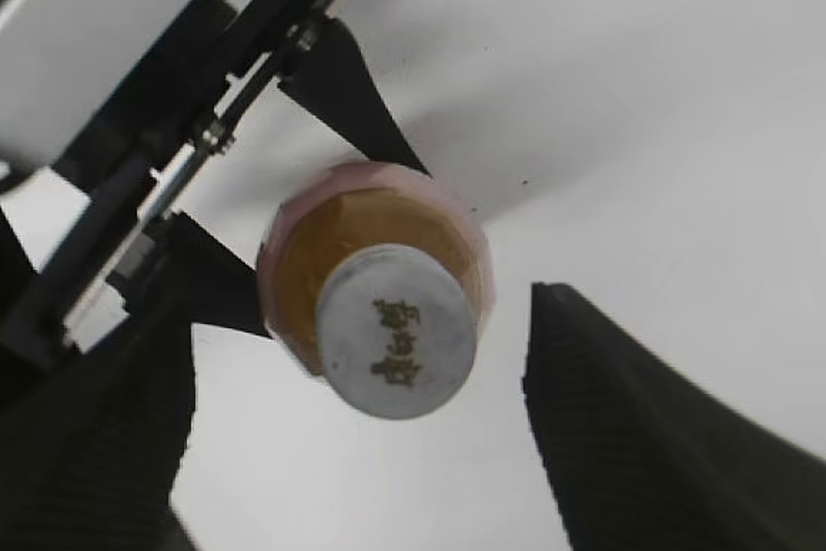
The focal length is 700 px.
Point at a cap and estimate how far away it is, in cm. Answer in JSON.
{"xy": [395, 321], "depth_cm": 13.0}
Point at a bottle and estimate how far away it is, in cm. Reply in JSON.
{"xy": [374, 269], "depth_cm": 13.2}
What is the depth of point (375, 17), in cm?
33.8
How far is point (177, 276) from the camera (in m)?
0.20
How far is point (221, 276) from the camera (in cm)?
20.7
